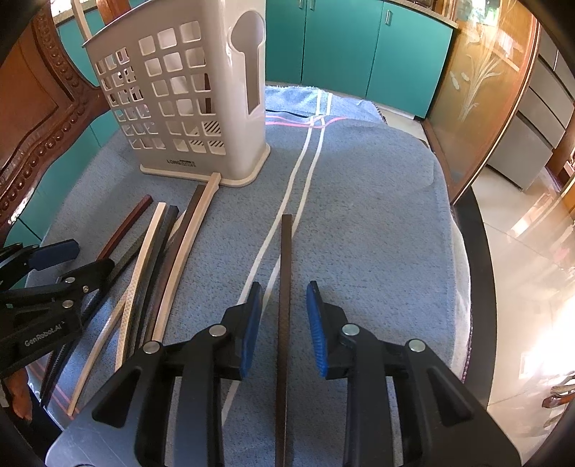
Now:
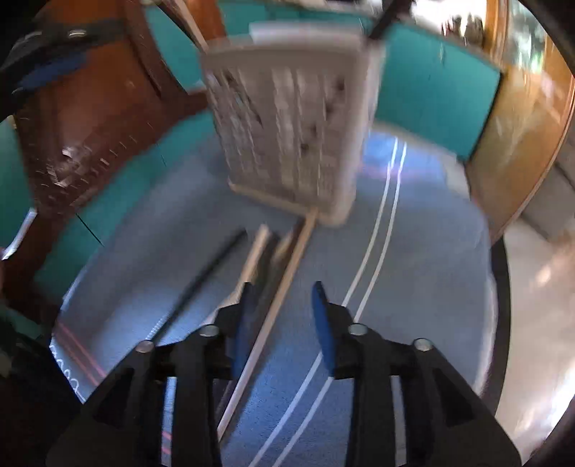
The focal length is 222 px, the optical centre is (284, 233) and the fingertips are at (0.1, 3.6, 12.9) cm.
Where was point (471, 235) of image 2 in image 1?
[418, 176]
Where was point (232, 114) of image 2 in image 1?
[119, 94]
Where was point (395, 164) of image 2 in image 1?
[320, 114]
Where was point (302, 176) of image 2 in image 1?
[191, 138]
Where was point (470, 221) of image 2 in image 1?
[416, 160]
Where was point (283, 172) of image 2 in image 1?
[175, 139]
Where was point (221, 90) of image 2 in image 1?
[106, 73]
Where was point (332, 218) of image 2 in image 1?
[237, 178]
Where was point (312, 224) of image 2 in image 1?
[213, 188]
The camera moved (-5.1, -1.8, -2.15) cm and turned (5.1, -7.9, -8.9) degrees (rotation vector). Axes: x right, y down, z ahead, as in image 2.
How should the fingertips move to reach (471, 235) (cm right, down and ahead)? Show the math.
In image 1: (418, 176)
Lens distortion: too large to triangulate
Depth ≈ 17.0 cm
Right of the camera ≈ 19.5 cm
Down from the camera ≈ 0.1 cm
Offset = (right, down, depth) - fingertips = (19.5, 0.1, 17.0) - (0.1, 3.6, 12.9) = (19.4, -3.5, 4.1) cm
Is that point where the fingertips would close? no
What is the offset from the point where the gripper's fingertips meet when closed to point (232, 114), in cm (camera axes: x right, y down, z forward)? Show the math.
In image 1: (119, 94)
Lens distortion: too large to triangulate
Depth ≈ 15.6 cm
Right of the camera ≈ -4.2 cm
Down from the camera ≈ -9.7 cm
Offset = (right, down, depth) - fingertips = (-4.2, -9.7, 15.6) - (0.1, 3.6, 12.9) = (-4.3, -13.3, 2.7) cm
Is that point where the fingertips would close? no
